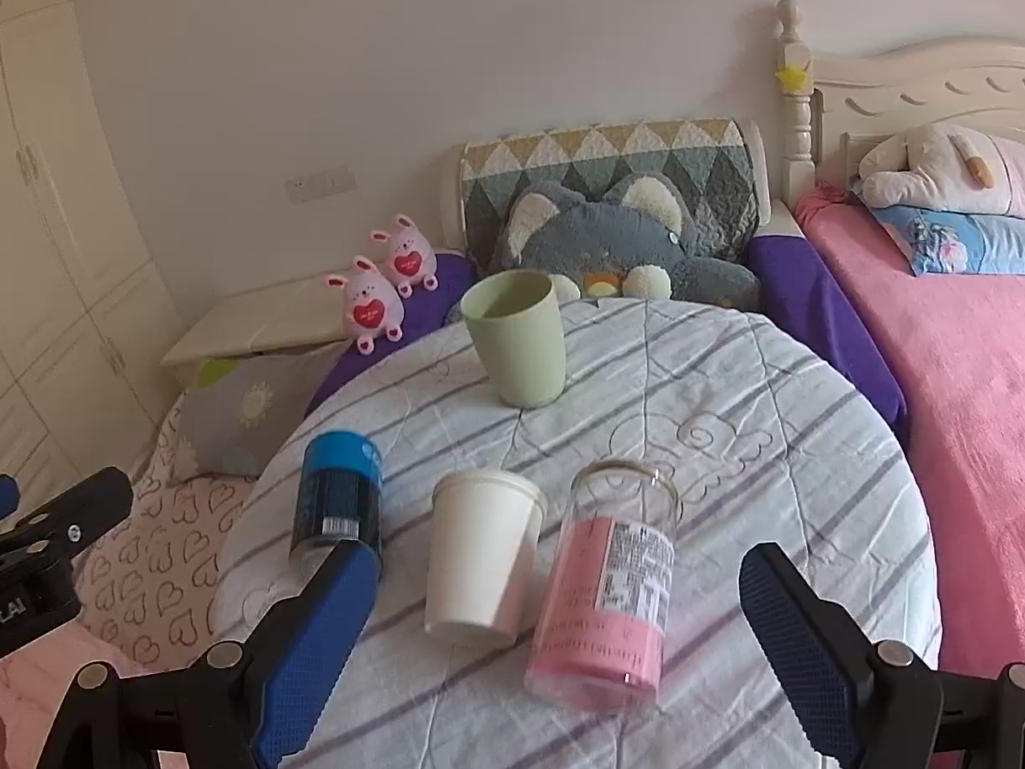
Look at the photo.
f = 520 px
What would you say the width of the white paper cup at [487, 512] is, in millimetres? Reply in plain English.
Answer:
To fit around the white paper cup at [487, 512], the fingers should spread 61 mm.
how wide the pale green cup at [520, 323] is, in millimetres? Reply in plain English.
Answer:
The pale green cup at [520, 323] has a width of 73 mm.
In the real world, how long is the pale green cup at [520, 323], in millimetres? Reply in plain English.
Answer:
Measured end to end, the pale green cup at [520, 323] is approximately 124 mm.
